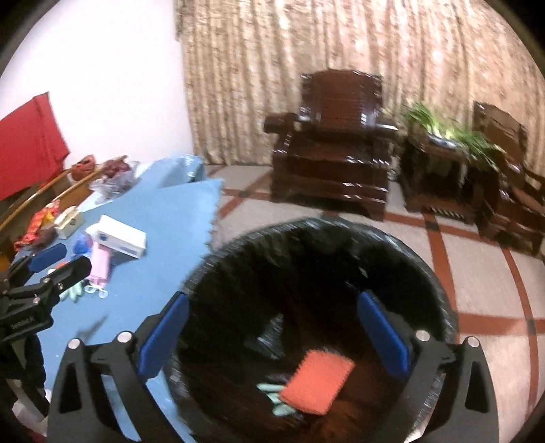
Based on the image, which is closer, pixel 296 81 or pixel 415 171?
pixel 415 171

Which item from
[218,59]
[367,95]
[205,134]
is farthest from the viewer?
[205,134]

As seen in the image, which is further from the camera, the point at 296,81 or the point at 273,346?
the point at 296,81

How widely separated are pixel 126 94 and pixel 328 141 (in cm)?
204.9

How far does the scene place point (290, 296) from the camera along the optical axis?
1.205 feet

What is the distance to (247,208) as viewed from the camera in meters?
1.486

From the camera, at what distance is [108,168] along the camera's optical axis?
0.645 metres

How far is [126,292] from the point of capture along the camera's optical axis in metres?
0.279

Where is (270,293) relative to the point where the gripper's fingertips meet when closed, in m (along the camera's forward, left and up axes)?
(0.224, 0.004, -0.070)

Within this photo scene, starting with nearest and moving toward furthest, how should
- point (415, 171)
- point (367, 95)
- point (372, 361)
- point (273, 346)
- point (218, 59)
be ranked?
point (372, 361) → point (273, 346) → point (415, 171) → point (367, 95) → point (218, 59)

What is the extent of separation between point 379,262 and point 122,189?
3.012ft

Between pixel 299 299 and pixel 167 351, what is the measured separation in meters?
0.320

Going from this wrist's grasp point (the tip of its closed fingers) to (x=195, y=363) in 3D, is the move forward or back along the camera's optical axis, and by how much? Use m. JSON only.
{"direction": "forward", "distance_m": 0.068}

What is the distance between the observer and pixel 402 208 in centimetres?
129.0

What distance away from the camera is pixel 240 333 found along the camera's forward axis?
1.070 feet

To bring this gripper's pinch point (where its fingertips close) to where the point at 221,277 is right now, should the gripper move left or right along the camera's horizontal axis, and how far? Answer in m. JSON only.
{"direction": "left", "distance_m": 0.075}

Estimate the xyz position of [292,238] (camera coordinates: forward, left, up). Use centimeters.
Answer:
(32.5, -3.1, -0.9)

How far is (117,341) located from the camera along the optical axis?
5.7 centimetres

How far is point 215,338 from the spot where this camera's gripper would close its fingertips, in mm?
198

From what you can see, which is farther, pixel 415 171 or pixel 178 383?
pixel 415 171

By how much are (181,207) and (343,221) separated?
39.0cm

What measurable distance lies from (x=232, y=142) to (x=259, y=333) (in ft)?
7.598

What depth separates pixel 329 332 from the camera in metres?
0.377

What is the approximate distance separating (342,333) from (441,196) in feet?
4.595

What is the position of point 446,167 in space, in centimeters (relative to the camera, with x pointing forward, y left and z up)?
(134.2, -158.2, 58.8)

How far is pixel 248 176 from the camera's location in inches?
78.58

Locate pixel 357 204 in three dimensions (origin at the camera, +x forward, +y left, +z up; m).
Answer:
(1.366, -0.589, 0.189)
